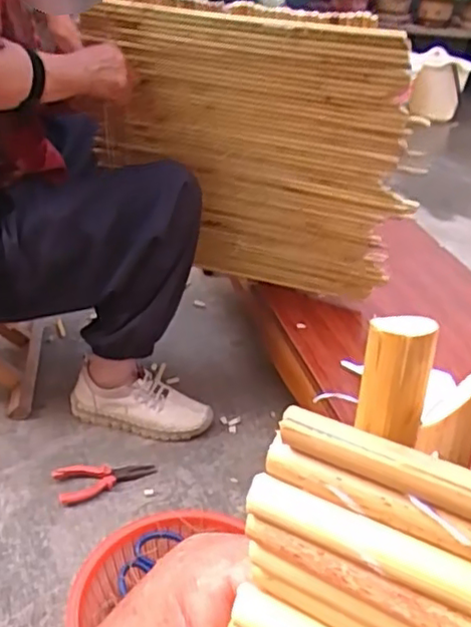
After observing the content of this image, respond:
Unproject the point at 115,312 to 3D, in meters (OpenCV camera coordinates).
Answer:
(-0.184, -0.001, 1.003)

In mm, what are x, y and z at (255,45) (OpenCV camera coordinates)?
(25, -334, 827)

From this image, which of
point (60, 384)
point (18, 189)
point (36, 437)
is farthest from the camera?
point (60, 384)

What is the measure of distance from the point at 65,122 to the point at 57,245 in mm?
271

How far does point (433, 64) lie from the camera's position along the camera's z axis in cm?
264.1

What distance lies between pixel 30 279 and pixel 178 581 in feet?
2.72

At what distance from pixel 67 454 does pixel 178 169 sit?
485 mm

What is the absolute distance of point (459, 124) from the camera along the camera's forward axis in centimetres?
272.9

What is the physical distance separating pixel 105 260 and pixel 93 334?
0.14 metres

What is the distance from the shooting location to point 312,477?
0.13 metres

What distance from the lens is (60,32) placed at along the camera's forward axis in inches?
76.08

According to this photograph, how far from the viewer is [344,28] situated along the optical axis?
0.77 metres

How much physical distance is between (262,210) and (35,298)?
376 millimetres

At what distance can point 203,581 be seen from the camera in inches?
6.42

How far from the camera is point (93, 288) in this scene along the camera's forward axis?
975mm

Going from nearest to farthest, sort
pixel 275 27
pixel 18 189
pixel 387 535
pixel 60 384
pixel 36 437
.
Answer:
pixel 387 535, pixel 275 27, pixel 18 189, pixel 36 437, pixel 60 384

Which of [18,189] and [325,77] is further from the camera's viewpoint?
[18,189]

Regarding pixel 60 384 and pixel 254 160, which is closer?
pixel 254 160

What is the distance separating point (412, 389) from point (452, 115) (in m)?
2.85

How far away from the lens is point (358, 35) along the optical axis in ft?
2.49

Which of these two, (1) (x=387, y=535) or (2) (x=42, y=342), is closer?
(1) (x=387, y=535)

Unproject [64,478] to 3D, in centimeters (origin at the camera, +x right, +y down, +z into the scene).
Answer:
(-26.1, 25.2, 98.8)

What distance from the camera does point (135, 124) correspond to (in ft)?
3.31
